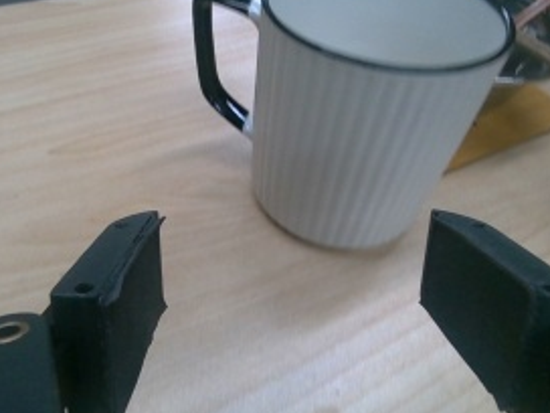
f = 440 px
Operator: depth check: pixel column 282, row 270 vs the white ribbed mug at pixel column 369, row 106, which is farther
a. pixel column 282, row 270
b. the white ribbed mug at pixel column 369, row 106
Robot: a. pixel column 282, row 270
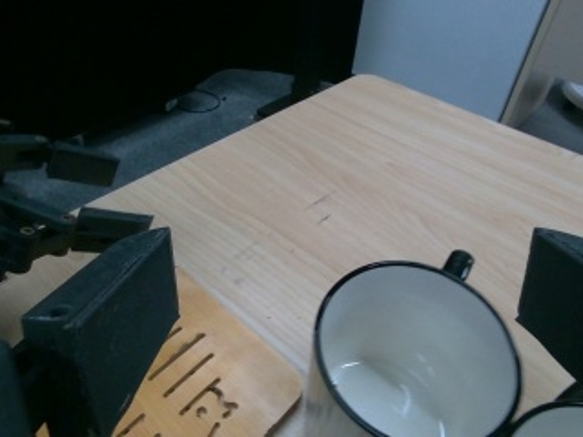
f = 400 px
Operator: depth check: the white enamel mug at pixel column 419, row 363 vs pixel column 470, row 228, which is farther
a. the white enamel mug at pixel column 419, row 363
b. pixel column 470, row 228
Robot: b. pixel column 470, row 228
